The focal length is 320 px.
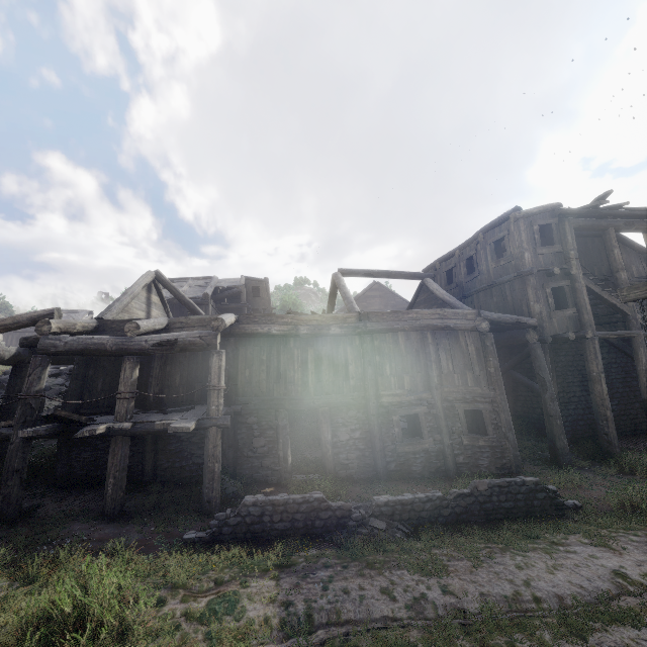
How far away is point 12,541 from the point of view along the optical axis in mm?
6648

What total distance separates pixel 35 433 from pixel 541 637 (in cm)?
998

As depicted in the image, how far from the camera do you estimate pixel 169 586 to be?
5.26 m

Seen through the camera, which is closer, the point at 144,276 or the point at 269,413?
the point at 269,413

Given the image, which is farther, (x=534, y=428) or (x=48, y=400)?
(x=48, y=400)

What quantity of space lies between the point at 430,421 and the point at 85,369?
11709mm

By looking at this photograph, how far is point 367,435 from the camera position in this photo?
1112 centimetres

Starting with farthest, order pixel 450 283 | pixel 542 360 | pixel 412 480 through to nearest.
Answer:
pixel 450 283
pixel 542 360
pixel 412 480

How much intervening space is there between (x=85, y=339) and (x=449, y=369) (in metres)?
11.6

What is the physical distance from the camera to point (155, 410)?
959cm

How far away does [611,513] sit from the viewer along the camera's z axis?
8.08 metres

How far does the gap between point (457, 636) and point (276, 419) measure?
7407 millimetres

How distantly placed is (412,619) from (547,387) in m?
10.5

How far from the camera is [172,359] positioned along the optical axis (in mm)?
10836

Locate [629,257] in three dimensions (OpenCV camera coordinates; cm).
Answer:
(1632, -353, 1727)

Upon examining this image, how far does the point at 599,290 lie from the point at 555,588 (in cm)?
1315

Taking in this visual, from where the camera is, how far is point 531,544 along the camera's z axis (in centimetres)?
656

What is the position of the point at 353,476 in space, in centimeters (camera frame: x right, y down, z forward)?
(100, 512, 1082)

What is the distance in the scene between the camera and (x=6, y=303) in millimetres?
69812

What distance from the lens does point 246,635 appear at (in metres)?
4.04

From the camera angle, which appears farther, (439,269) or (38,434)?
(439,269)

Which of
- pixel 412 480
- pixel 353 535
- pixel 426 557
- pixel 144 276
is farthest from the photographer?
pixel 144 276

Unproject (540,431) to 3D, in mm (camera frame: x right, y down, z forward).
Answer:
(10605, 5265, 15820)
